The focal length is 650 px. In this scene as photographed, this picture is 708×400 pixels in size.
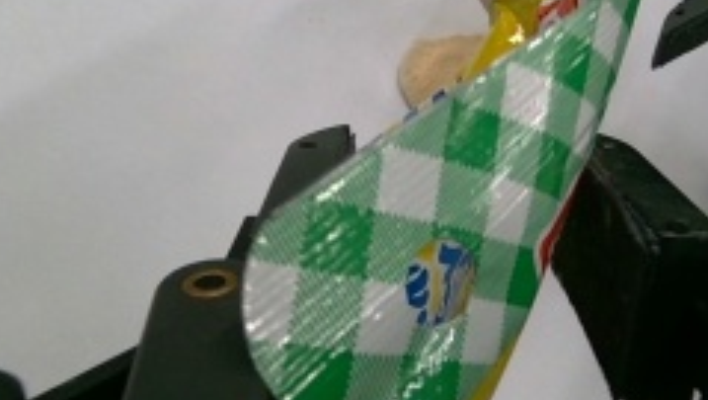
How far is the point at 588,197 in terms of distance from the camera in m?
0.09

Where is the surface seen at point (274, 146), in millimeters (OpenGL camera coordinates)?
(-36, 24, -292)

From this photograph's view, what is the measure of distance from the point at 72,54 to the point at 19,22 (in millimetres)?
25

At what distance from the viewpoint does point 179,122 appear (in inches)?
10.93

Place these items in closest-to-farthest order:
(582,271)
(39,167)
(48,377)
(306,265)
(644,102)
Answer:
(306,265)
(582,271)
(48,377)
(39,167)
(644,102)

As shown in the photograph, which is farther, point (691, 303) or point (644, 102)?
point (644, 102)

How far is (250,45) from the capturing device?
0.32 meters

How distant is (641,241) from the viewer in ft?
0.24

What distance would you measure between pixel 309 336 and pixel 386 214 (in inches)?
0.58

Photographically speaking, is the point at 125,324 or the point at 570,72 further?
the point at 125,324

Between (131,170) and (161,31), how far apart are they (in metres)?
0.08

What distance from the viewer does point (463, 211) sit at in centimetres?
7.1

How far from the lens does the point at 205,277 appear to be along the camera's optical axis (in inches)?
3.10

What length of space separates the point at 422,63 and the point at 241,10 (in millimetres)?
96

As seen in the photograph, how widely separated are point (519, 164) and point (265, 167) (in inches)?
8.68

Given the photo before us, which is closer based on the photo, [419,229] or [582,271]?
[419,229]

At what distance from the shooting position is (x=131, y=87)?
10.91 inches

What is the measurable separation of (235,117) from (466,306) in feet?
0.77

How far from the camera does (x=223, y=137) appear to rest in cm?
28.3

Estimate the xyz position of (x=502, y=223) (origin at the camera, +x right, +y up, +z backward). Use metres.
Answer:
(0.017, -0.003, -0.072)

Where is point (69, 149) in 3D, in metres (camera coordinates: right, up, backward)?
(-0.109, 0.020, -0.253)

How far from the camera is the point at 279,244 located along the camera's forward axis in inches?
2.56

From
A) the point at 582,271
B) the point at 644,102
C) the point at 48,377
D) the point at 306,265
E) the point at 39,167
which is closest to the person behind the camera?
the point at 306,265
